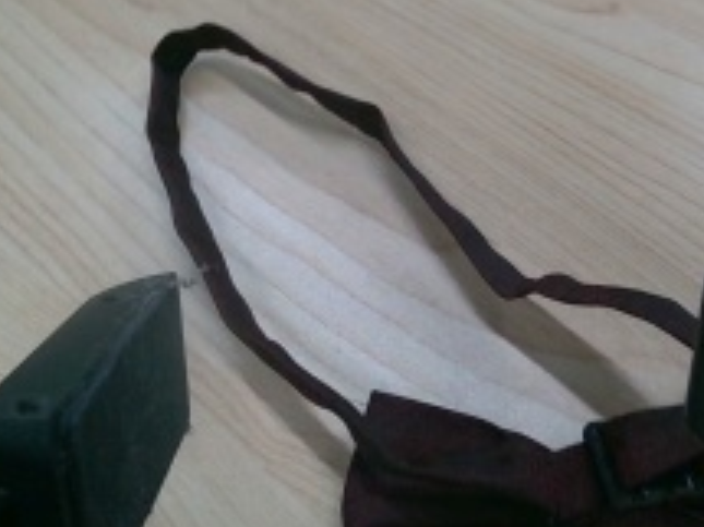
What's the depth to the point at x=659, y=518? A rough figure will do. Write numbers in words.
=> six inches
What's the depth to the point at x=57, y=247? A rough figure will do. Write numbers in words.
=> eight inches
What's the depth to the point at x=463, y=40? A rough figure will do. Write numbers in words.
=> nine inches
